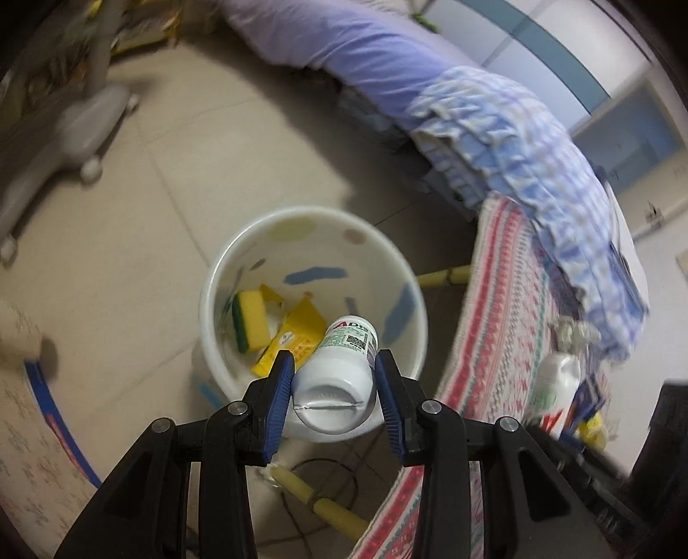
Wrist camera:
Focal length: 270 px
(1) What's the as-the-crow-flies distance from the beige tiled floor at 142,224 to the crumpled blue-and-white checked quilt at 529,129?
[a] 77.0 centimeters [b] 164.8 centimeters [c] 352.8 centimeters [d] 36.0 centimeters
Solution: [a] 77.0 centimeters
(2) Depth check: which is nearer the camera, the beige tiled floor at 142,224 or the bin at 409,277?
[a] the beige tiled floor [b] the bin
Solution: [b] the bin
(3) Need depth of the crumpled blue-and-white checked quilt at 529,129 from the camera.
[a] 30.3 centimeters [b] 66.1 centimeters
Solution: [a] 30.3 centimeters
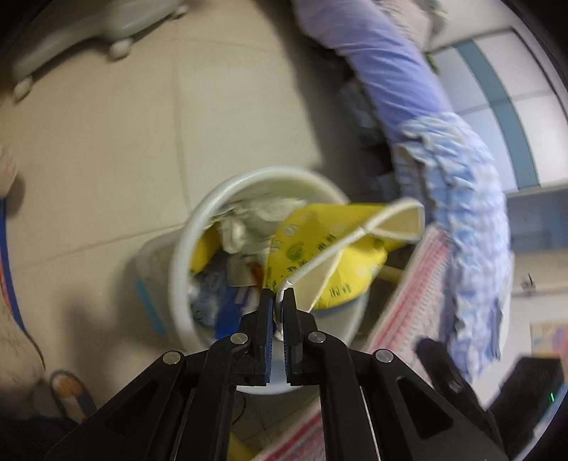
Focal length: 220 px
(4) What's the as-the-crow-flies distance from the white trash bin at 185,248 to the beige tile floor at 107,142?
[a] 76.6 centimeters [b] 23.1 centimeters [c] 42.1 centimeters
Solution: [c] 42.1 centimeters
(5) Depth check: which is nearer the camera, the point at 110,335 or the white trash bin at 185,248?
[a] the white trash bin at 185,248 [b] the point at 110,335
Solution: [a] the white trash bin at 185,248
(6) Need depth of the torn yellow snack bag at 330,255 from the camera.
[a] 21.1 centimeters [b] 11.7 centimeters
Solution: [b] 11.7 centimeters
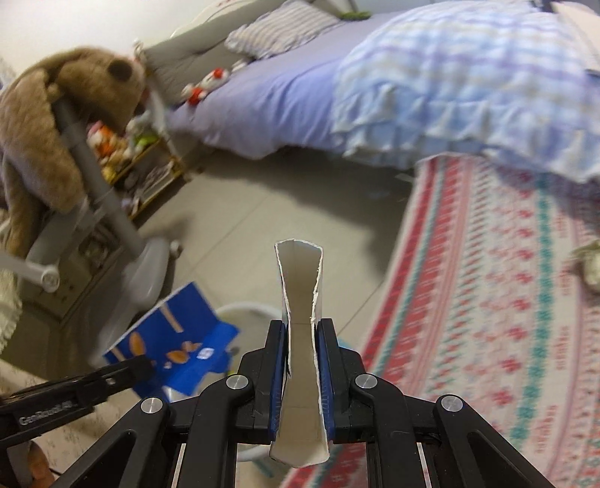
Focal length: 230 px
(7) What's the as-the-crow-flies distance from the point at 489,164 to the point at 213,402?
[a] 36.5 centimeters [b] 60.4 centimeters
Solution: [a] 36.5 centimeters
(8) Depth check: which is nearer the camera, the point at 157,264 or the point at 354,332?
[a] the point at 157,264 [b] the point at 354,332
Solution: [b] the point at 354,332
(9) Need depth of the point at 257,263 from the camera.
[a] 82.3 centimeters [b] 279.0 centimeters [c] 123.6 centimeters [d] 185.7 centimeters
Solution: [a] 82.3 centimeters
